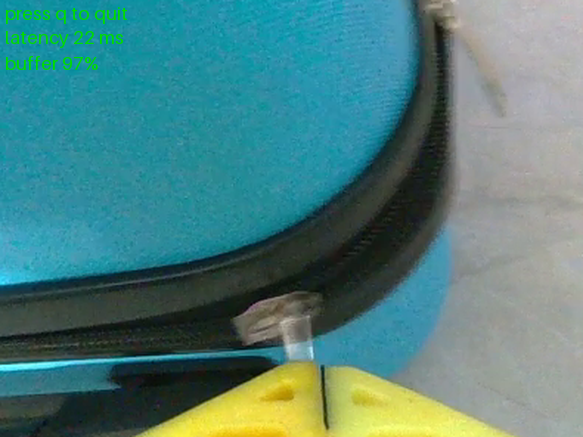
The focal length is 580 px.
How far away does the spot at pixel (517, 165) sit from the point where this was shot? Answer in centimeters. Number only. 24.2
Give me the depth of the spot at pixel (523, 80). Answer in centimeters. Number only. 26.9
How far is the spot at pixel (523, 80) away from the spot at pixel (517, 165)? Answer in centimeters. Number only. 5.3
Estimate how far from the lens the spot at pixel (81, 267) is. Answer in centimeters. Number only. 10.2
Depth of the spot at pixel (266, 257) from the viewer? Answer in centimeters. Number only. 10.1
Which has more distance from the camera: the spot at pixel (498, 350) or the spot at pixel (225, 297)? spot at pixel (498, 350)
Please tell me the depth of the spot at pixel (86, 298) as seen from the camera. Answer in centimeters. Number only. 10.2
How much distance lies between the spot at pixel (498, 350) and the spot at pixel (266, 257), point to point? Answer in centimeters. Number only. 13.1
